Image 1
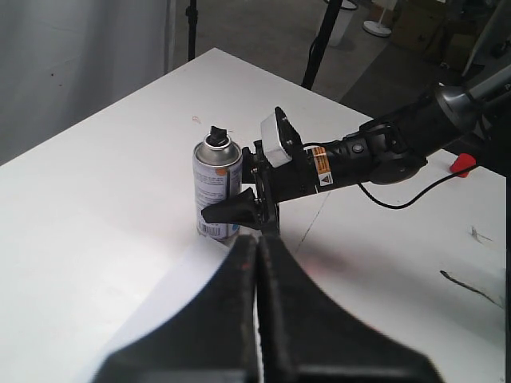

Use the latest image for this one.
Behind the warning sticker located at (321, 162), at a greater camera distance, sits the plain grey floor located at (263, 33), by 2568mm.
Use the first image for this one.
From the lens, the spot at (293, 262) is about 97mm away.
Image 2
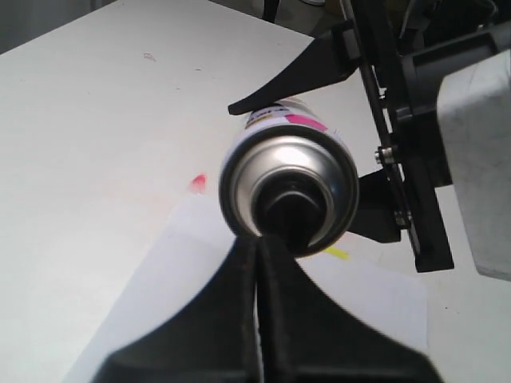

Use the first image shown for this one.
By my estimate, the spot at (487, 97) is 359mm from the camera.
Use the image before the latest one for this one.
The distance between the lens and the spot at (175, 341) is 61mm.
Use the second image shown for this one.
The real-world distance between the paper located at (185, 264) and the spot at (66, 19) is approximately 897mm.
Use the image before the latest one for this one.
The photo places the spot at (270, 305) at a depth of 81mm.
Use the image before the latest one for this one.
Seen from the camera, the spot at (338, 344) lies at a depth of 61mm.
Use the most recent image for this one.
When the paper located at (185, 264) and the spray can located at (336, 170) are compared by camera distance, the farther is the paper.
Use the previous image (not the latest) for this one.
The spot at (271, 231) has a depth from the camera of 427mm.
